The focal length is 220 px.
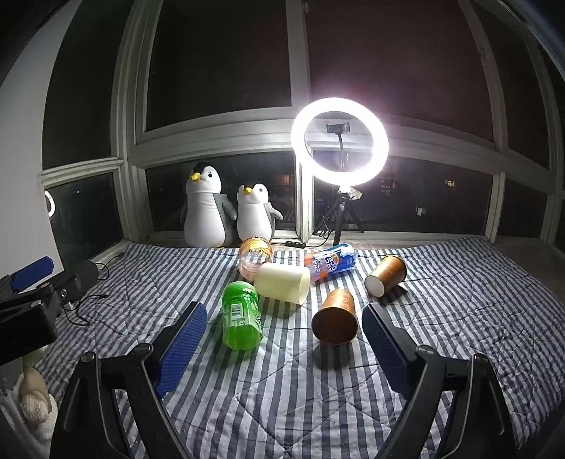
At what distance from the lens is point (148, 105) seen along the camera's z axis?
63.7cm

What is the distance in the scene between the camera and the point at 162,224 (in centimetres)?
87.6

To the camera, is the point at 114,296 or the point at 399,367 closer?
the point at 399,367

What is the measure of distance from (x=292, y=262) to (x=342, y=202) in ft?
0.825

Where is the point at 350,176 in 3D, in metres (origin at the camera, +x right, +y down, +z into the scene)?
(0.191, -0.196, 0.582)

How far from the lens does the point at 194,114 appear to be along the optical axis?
2.134 feet

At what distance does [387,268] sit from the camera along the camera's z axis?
42.8cm

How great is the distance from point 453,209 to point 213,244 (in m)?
0.967

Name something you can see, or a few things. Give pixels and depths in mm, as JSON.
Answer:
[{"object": "striped quilt", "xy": [283, 388], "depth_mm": 250}, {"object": "blue bottle", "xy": [330, 263], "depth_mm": 495}]

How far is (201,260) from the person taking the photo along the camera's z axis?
0.623 meters

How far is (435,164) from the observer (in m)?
0.648

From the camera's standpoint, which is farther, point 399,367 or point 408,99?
point 408,99

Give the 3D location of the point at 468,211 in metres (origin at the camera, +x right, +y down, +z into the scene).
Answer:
(0.824, -0.150, 0.697)

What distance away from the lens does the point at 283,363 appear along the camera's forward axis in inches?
11.53

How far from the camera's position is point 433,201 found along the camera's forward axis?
0.710m

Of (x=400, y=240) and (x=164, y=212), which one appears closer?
(x=400, y=240)

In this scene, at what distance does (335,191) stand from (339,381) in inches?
22.79

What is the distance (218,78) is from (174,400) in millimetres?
904
